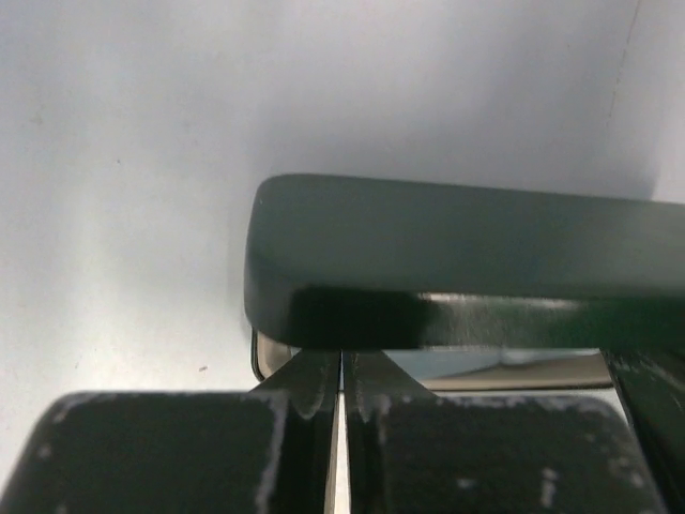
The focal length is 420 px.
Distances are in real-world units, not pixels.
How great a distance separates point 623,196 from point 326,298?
0.153 m

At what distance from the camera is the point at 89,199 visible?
13.8 centimetres

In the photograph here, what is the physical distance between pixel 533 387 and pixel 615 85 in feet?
0.406

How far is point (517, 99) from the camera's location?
14.8 cm

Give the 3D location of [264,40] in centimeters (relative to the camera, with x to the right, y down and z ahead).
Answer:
(-2.6, -6.9, 13.0)

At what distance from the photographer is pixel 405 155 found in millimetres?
149

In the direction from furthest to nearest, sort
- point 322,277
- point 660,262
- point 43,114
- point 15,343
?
point 15,343, point 43,114, point 660,262, point 322,277

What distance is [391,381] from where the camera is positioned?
0.273ft

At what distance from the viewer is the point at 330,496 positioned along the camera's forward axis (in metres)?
0.068

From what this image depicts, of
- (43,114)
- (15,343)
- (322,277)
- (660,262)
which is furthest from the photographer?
(15,343)

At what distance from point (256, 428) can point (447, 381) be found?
0.513 feet

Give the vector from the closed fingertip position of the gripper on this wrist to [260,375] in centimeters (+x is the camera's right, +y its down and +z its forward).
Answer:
(-3.2, 2.8, 1.8)

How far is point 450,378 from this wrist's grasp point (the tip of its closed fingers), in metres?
0.062

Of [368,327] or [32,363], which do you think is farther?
[32,363]

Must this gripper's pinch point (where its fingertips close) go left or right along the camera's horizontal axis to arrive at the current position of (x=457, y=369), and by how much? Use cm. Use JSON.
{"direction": "right", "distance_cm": 4.9}

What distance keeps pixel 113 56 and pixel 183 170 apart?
0.126ft

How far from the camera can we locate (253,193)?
0.145m

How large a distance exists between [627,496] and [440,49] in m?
0.140

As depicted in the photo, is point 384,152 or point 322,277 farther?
point 384,152

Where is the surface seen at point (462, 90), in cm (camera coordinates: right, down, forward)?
(4.0, -5.9, 14.4)

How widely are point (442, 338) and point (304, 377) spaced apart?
0.030 metres

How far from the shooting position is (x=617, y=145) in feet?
0.522

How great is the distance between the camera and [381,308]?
0.073m

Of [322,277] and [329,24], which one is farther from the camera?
[329,24]

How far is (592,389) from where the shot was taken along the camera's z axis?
18.9 cm

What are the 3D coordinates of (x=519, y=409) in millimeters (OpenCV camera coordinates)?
(14, 12, 33)

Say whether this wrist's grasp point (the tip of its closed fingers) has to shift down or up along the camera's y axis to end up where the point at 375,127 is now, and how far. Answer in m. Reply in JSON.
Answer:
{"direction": "up", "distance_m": 0.063}
